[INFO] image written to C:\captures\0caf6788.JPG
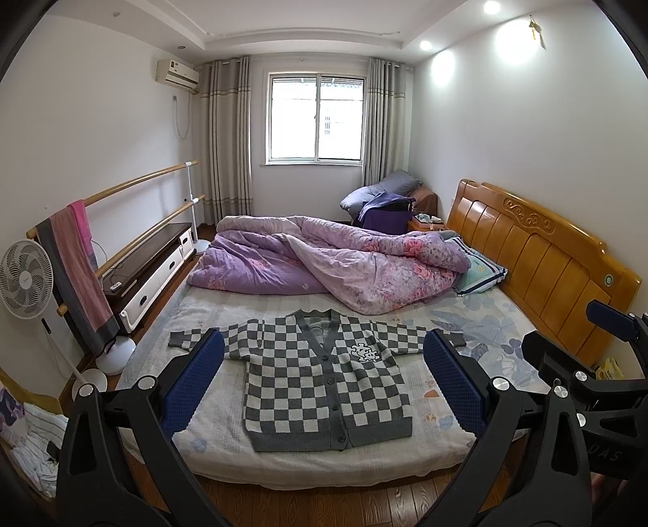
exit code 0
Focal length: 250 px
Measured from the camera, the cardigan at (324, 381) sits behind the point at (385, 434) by 0.20 m.
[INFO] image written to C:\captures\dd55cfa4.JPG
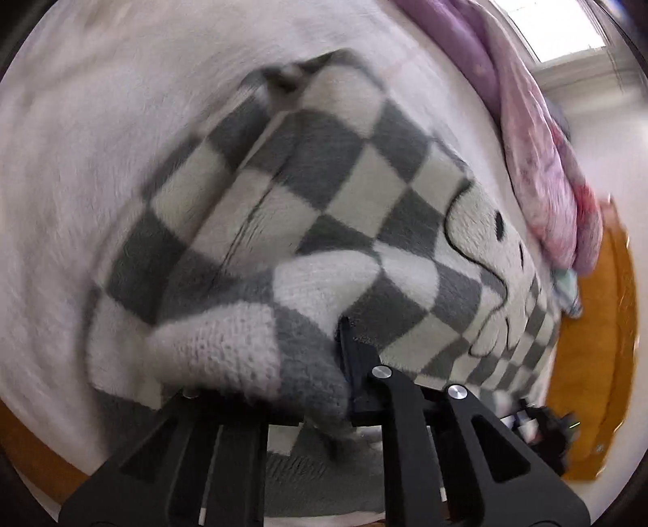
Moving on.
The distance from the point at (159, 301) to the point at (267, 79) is 0.16 m.
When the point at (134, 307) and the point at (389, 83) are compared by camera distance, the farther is the point at (389, 83).
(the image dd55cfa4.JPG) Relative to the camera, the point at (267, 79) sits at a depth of 0.14 m.
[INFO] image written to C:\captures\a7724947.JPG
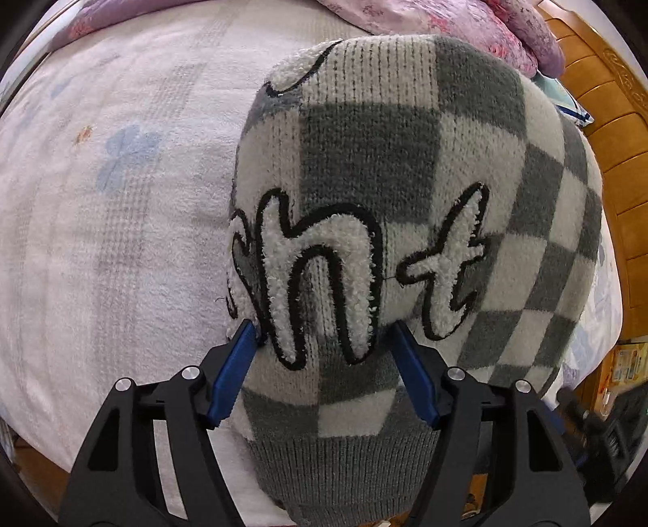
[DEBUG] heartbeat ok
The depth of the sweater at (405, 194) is 0.09 m.
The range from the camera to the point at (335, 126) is 0.08 m.
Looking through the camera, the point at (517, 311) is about 0.12 m away.
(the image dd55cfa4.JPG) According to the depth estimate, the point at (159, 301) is 0.11 m from the camera.
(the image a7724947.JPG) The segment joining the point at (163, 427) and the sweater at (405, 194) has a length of 0.24 m.
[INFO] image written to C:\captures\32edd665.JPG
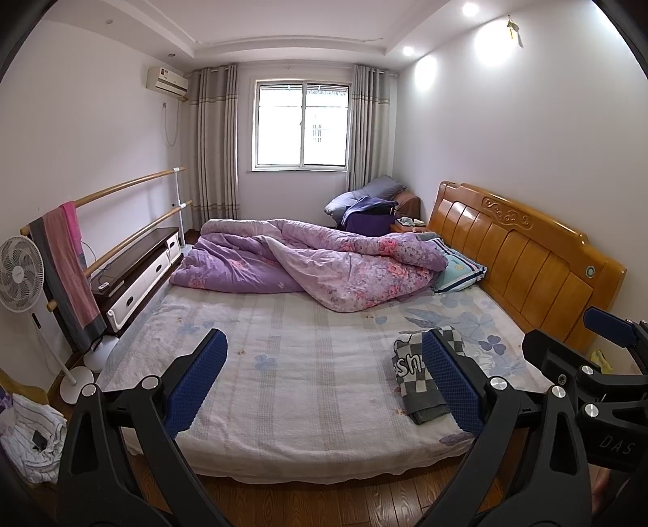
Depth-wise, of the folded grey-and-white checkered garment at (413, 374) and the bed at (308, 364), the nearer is the folded grey-and-white checkered garment.
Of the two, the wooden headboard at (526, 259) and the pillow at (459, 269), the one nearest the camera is the wooden headboard.
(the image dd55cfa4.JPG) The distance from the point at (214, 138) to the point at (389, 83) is 0.23 m.
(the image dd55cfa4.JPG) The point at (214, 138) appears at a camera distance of 0.13 m.
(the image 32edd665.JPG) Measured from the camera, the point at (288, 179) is 3.46 m away.
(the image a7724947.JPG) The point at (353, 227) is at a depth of 0.10 m.
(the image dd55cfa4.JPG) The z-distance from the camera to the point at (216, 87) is 0.13 m.
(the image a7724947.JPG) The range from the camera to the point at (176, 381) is 0.06 m.
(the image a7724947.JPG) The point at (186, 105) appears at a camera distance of 0.20 m.
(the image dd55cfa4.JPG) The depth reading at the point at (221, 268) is 0.11 m.
